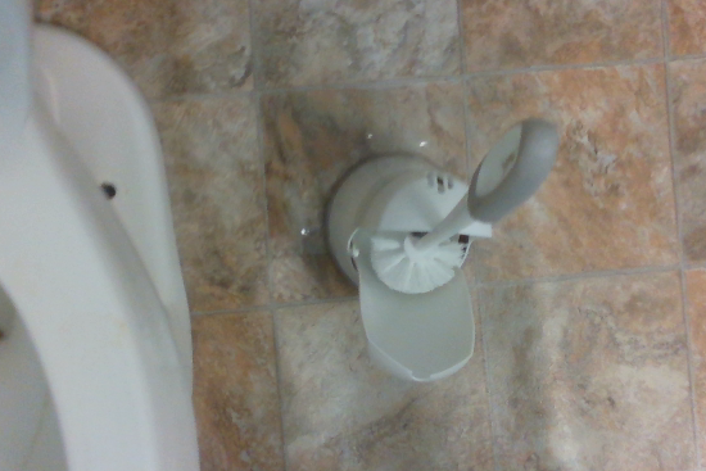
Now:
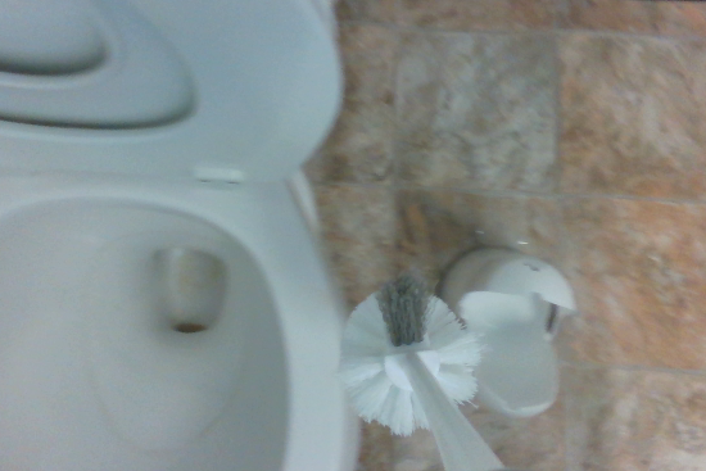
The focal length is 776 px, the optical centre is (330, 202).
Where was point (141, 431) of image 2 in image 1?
out of view
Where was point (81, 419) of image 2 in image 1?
out of view
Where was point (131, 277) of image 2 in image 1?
out of view
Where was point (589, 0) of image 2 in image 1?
out of view
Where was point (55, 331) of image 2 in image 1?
out of view
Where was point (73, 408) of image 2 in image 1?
out of view
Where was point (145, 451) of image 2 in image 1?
out of view
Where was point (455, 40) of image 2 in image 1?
out of view
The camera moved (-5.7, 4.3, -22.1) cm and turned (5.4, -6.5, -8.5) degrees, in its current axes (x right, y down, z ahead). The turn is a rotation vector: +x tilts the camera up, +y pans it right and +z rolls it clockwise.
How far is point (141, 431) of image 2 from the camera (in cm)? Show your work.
Match in image 1: out of view, so can't triangulate
Depth by eye ≈ 72.7 cm
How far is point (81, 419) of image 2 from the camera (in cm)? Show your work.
Match in image 1: out of view, so can't triangulate
Depth by eye ≈ 71.2 cm
